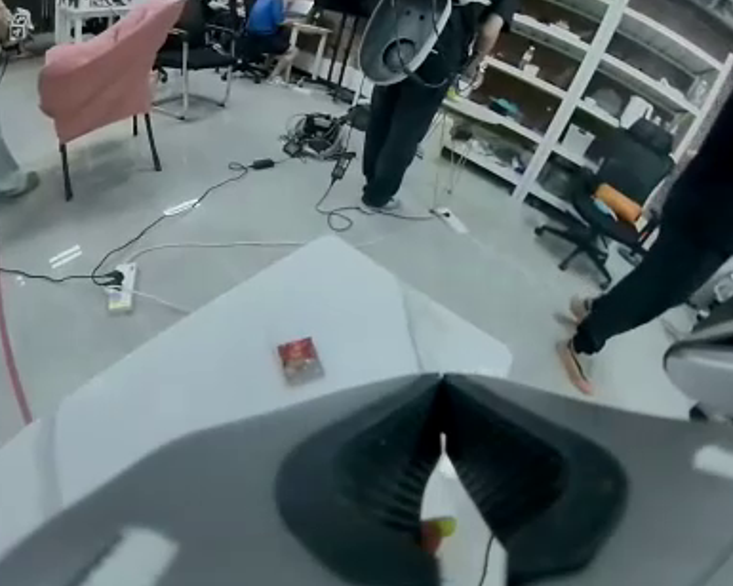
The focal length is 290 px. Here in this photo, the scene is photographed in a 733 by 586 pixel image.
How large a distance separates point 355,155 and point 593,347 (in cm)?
188.9

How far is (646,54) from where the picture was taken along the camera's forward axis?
1.144 metres

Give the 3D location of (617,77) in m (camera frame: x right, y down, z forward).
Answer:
(2.097, -1.805, 1.383)

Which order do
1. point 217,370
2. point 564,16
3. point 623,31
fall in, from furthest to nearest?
1. point 564,16
2. point 623,31
3. point 217,370

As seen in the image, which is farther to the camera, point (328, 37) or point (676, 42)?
point (328, 37)

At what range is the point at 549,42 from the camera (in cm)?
158.0

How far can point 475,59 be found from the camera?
95.7 centimetres

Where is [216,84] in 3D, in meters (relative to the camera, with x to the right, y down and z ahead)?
(-1.668, -2.000, 2.406)

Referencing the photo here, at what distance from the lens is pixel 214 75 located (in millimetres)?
2592

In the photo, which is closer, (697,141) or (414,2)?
(414,2)

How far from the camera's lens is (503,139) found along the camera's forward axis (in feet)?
7.820

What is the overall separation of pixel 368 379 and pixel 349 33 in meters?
3.818

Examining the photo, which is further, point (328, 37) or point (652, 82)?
point (328, 37)

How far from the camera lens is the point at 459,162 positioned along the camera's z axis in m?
2.378

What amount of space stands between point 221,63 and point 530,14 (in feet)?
9.020

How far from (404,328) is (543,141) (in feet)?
7.146

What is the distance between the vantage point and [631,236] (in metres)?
1.254

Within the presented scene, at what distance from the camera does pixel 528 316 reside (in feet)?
4.077

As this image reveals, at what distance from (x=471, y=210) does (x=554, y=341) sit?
3.491 ft

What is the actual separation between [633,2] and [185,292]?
12.447 ft

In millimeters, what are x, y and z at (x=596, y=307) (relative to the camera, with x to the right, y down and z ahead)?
(916, 101, 940)

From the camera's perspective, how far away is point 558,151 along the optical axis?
1761 mm

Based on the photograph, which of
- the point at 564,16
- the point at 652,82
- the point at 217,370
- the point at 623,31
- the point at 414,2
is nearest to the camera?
the point at 217,370
